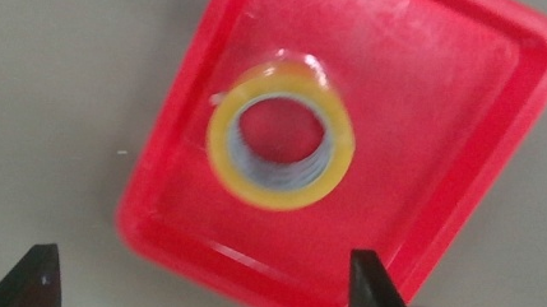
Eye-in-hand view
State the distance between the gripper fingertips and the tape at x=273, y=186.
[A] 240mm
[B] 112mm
[A]
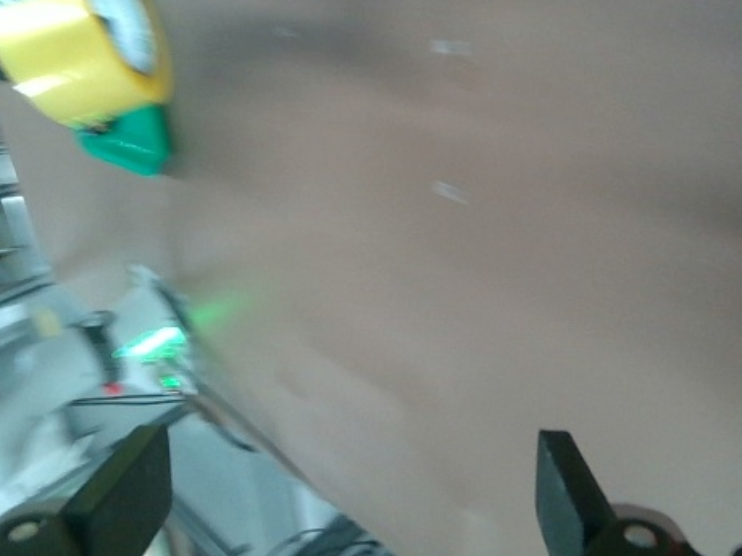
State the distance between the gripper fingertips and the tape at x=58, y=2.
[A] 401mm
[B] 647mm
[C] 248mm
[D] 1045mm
[C]
